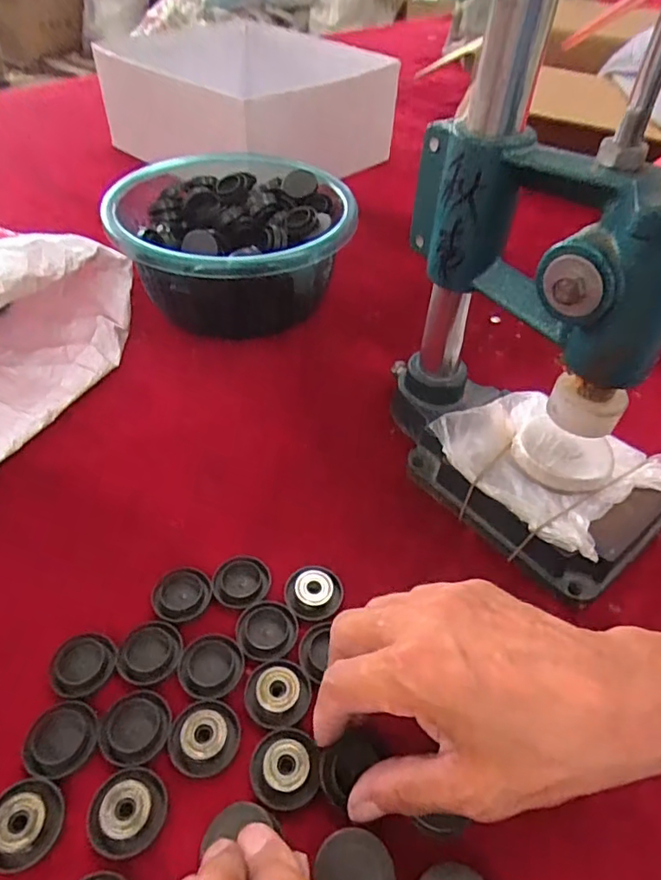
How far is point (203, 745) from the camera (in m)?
0.262
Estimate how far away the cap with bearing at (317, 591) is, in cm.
31.8
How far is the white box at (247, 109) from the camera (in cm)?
75.1
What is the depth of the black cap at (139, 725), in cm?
26.7
